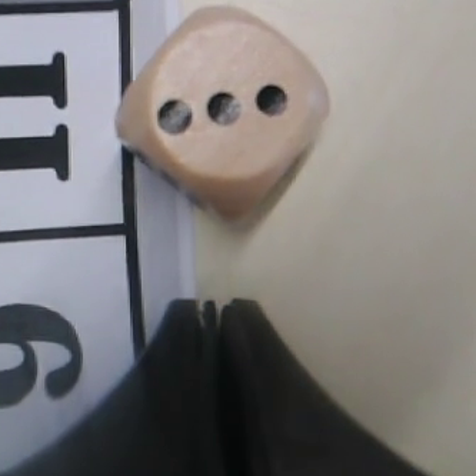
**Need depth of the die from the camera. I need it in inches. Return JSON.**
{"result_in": 4}

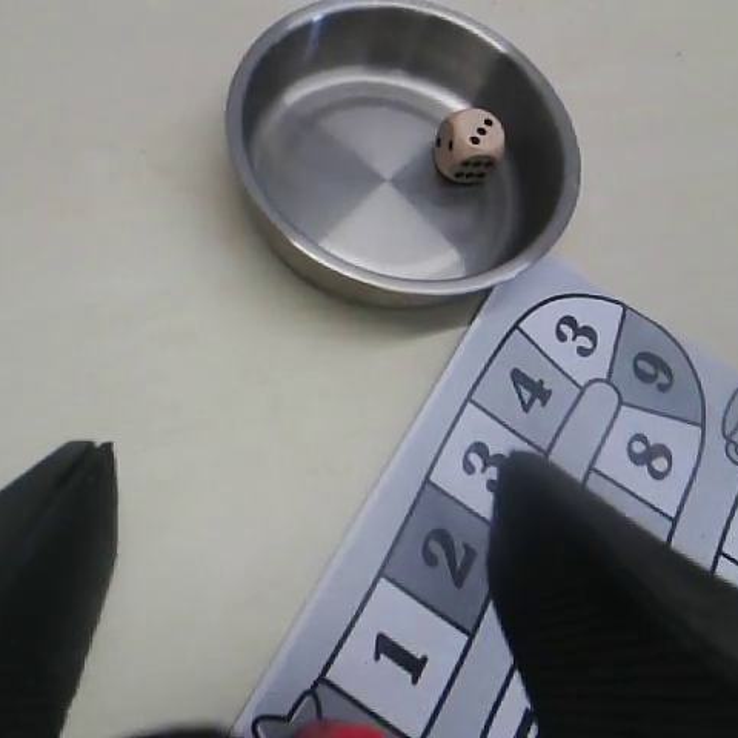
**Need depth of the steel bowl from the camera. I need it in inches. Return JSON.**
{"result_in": 17}

